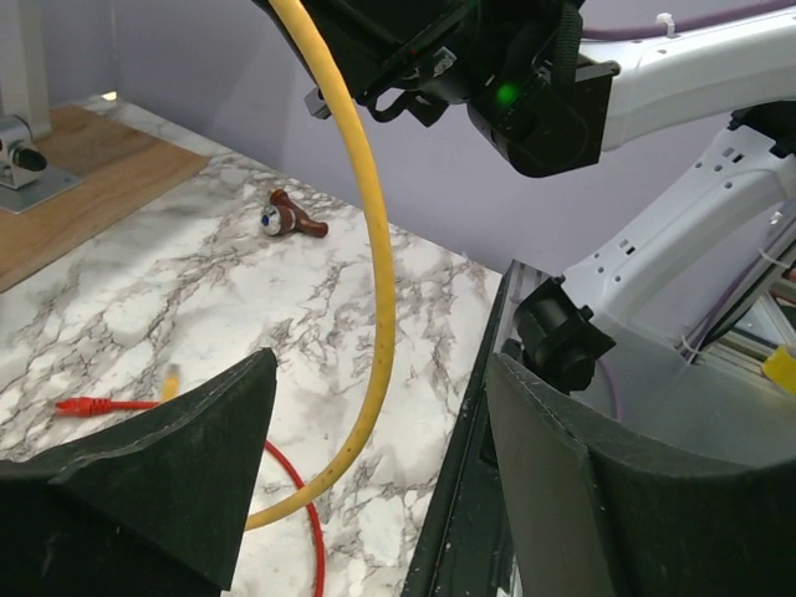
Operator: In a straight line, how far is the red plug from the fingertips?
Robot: Approximately 33.9 centimetres.
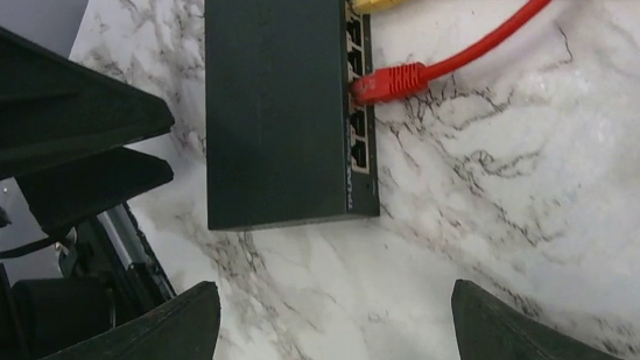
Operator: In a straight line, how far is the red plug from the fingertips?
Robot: Approximately 9.8 centimetres.
